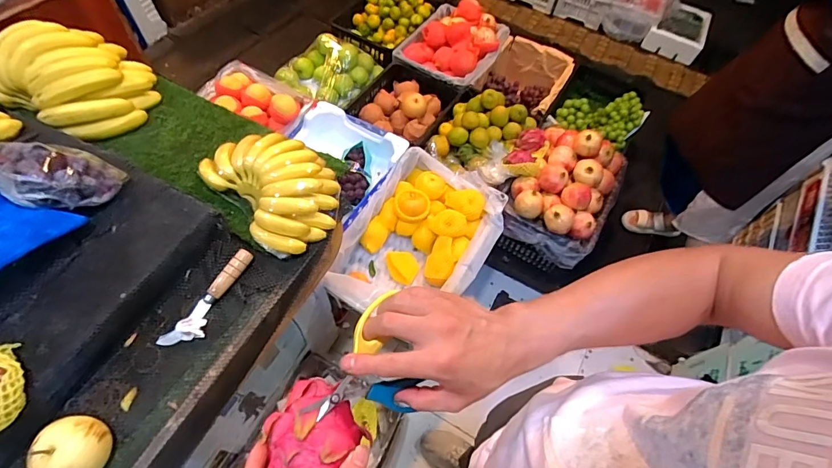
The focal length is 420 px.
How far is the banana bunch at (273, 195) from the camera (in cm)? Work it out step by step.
Endpoints: (226, 142), (313, 243)
Real span ~ 23.2 cm
Span in pixels = sqrt((313 - 226)**2 + (243 - 142)**2) = 133 px
Distance from the camera = focal length * real span / span in pixels = 420 * 23.2 / 133 = 73.3 cm
